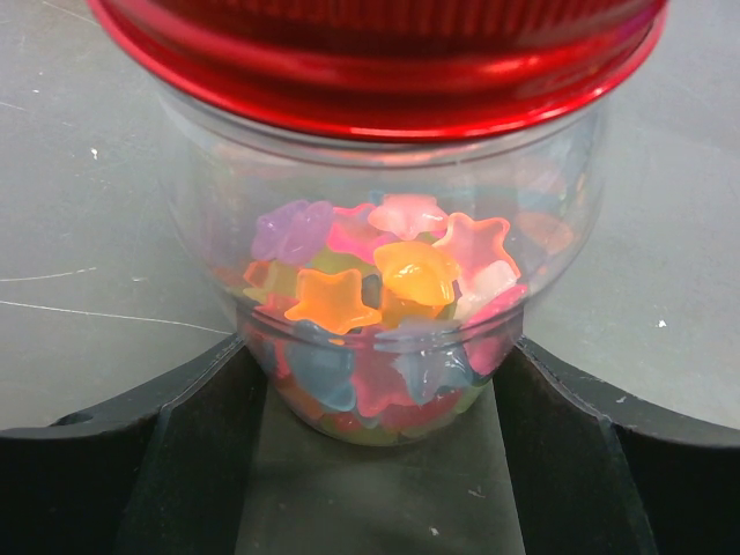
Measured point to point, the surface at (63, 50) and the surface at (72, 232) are 4.7 inches apart.
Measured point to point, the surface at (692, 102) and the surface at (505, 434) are 8.4 inches apart.
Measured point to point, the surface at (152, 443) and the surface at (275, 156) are 5.7 inches apart.
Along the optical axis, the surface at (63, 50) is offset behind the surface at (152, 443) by 6.1 inches.
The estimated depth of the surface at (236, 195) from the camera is 7.3 inches.
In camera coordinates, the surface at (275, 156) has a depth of 7.7 inches.
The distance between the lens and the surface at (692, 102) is 9.1 inches.
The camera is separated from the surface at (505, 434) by 5.0 inches.
